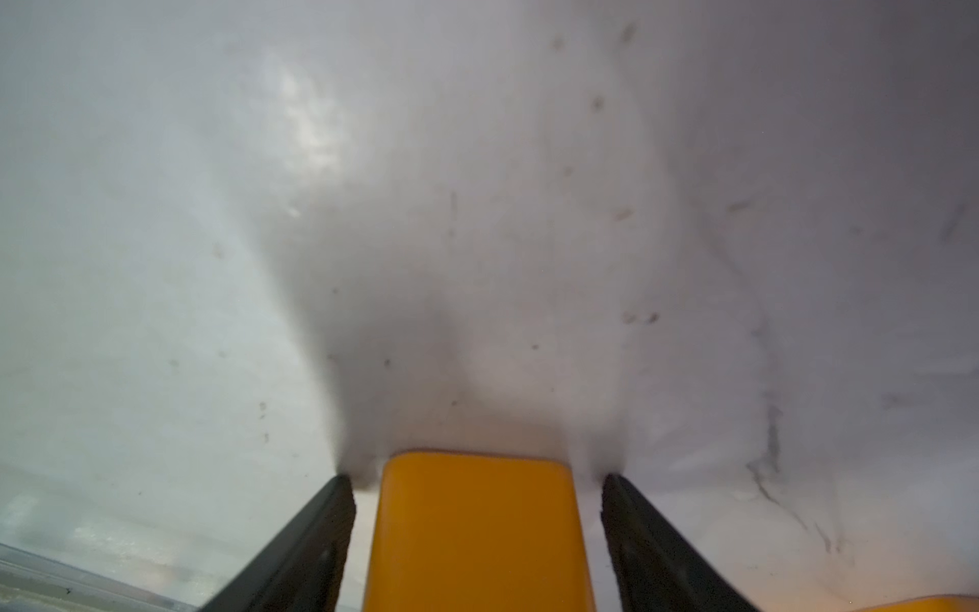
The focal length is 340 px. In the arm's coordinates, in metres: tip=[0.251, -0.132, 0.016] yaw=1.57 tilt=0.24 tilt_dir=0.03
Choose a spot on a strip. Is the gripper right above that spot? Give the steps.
Strip: pixel (477, 541)
Spot straight below the gripper: (484, 487)
Error right in the picture ≈ -0.002 m
Error up in the picture ≈ 0.013 m, ignoring height (the point only appears below the landing spot because of the viewpoint)
Picture right, in the arm's axes = (cos(yaw), sin(yaw)) = (cos(1.57), sin(1.57)) = (0.001, 1.000)
Picture up, in the arm's axes = (-sin(yaw), cos(yaw)) = (-1.000, 0.001)
Move = error right × picture right + error up × picture up = -0.002 × (0.001, 1.000) + 0.013 × (-1.000, 0.001) = (-0.013, -0.002) m
Goal = tip + move = (0.251, -0.132) + (-0.013, -0.002) = (0.238, -0.134) m
Distance to move = √((-0.013)² + (-0.002)²) = 0.013 m
Lined up (within 0.02 m)? 0.013 < 0.02, so yes
